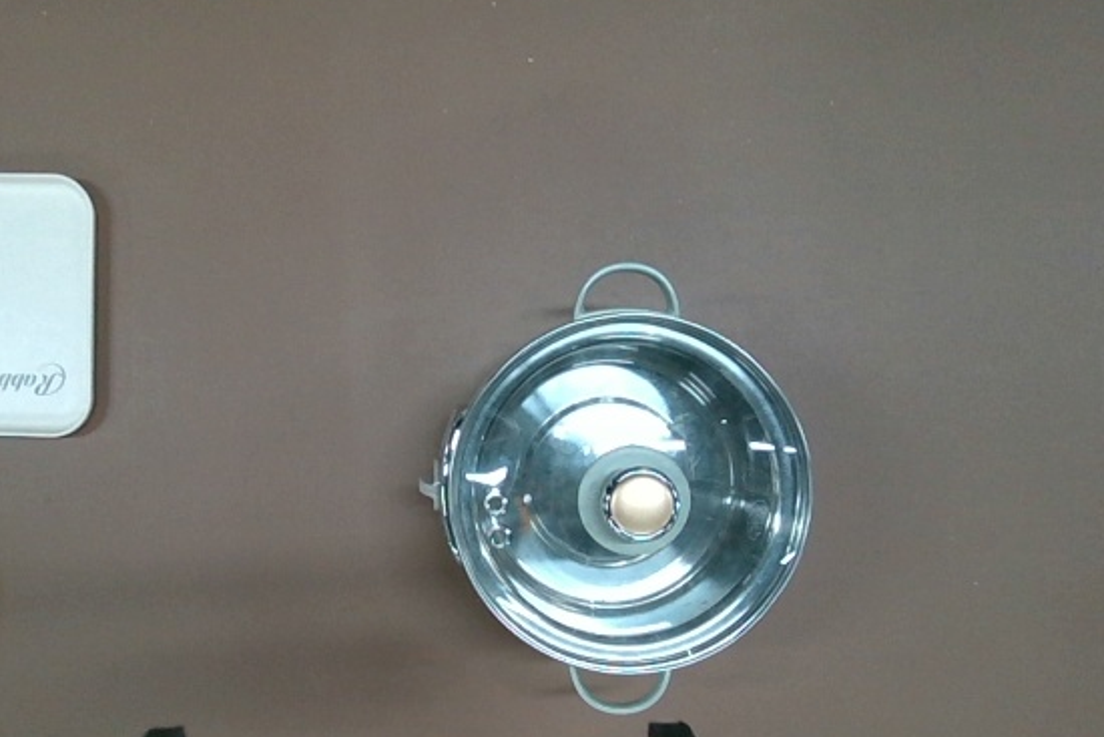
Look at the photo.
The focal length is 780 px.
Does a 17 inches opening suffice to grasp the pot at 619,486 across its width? Yes
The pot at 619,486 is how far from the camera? 0.469 meters
